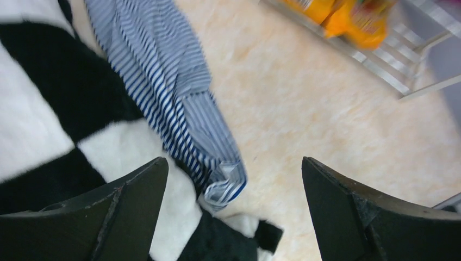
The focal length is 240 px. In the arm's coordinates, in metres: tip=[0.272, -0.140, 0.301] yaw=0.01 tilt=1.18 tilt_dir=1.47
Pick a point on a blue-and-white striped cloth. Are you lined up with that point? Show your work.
Blue-and-white striped cloth: at (148, 41)
Where the gripper would land, going straight down: (191, 187)
Offset right in the image ≈ -0.093 m
Offset up in the image ≈ 0.238 m
Image right, in the arm's axes = (cos(yaw), sin(yaw)) = (cos(0.01), sin(0.01)) = (1.000, 0.010)
Image up, in the arm's axes = (-sin(yaw), cos(yaw)) = (-0.010, 1.000)
Move = offset right × image right + offset up × image up = -0.093 × (1.000, 0.010) + 0.238 × (-0.010, 1.000) = (-0.095, 0.237) m
Target = tip + move = (0.272, -0.140) + (-0.095, 0.237) = (0.177, 0.097) m
Length of the move = √((-0.095)² + 0.237²) = 0.255 m
Lined up (within 0.02 m)? 0.255 ≥ 0.02, so no
